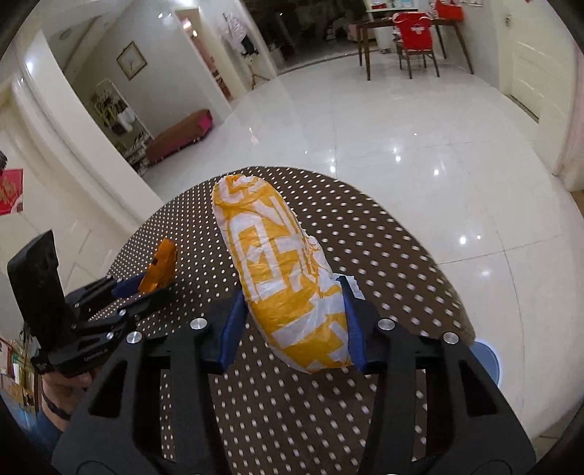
How far is the surface at (258,42) from where the picture was taken, in cm? Just the number. Answer: 306.9
Next, the distance between the yellow-and-white bag at (281,270) and the surface at (456,261). In cm, please. Just the number. Answer: 93.1
The surface at (391,81): less than 390 cm from camera? Answer: yes
The surface at (330,296) or the surface at (456,261): which one is farther away from the camera? Answer: surface at (456,261)
